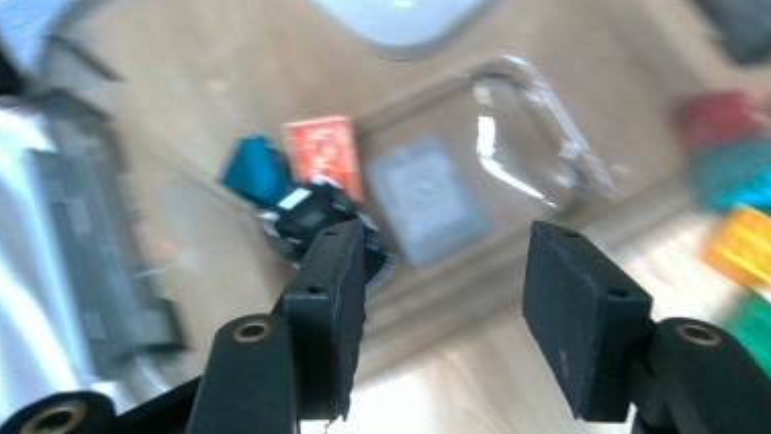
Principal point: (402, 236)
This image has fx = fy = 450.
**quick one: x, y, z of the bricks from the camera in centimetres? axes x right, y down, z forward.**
(18.3, 0.4, 22.7)

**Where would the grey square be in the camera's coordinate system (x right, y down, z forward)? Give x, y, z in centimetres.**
(1.3, -2.3, 26.2)

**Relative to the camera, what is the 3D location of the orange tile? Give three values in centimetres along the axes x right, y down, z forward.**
(-4.3, -4.7, 24.5)

